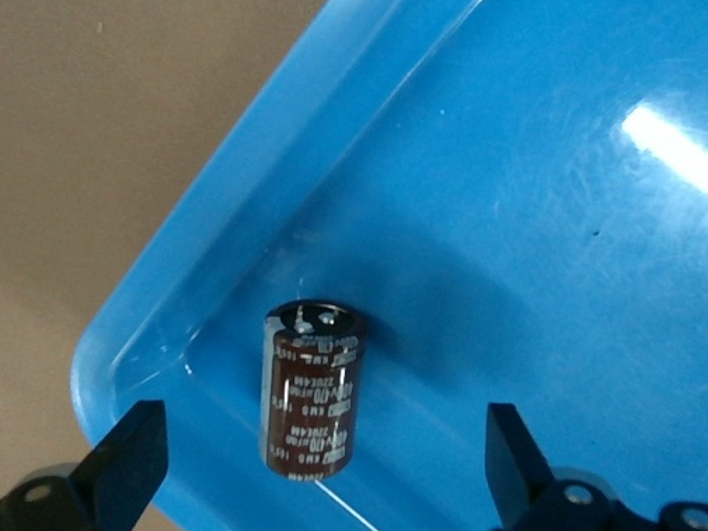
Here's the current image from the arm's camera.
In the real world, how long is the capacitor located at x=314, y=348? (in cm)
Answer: 5.1 cm
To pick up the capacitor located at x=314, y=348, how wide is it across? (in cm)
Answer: 2.8 cm
